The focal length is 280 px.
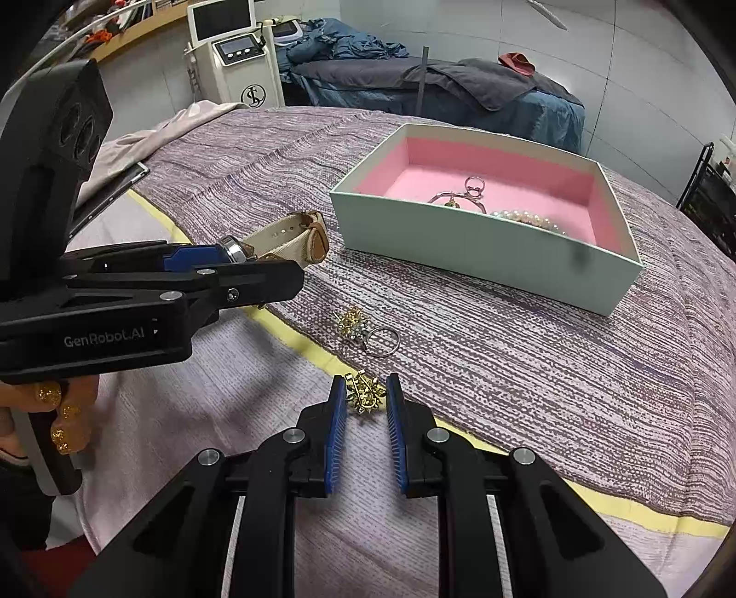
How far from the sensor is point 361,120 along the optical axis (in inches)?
14.76

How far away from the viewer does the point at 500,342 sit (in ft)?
0.463

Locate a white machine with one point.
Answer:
(239, 60)

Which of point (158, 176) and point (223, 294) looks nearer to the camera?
point (223, 294)

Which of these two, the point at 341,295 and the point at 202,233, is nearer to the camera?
the point at 341,295

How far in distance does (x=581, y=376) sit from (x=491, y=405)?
0.190ft

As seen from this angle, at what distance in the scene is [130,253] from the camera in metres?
0.107

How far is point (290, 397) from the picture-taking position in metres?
0.137

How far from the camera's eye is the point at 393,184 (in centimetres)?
24.9

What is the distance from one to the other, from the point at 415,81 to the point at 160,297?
37.58 inches

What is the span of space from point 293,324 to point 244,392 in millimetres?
50

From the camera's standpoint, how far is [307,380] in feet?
0.470

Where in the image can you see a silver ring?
[383, 342]

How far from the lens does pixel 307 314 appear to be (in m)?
0.170

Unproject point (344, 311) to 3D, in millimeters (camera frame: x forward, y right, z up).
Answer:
(169, -14, -1)

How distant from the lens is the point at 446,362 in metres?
0.140

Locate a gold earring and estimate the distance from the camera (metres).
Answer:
(366,393), 0.130 metres

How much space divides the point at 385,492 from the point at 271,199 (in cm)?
25.8

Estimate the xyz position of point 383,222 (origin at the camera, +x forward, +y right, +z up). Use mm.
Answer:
(169, 10, 54)

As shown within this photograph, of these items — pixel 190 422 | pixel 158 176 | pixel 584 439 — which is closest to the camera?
pixel 584 439
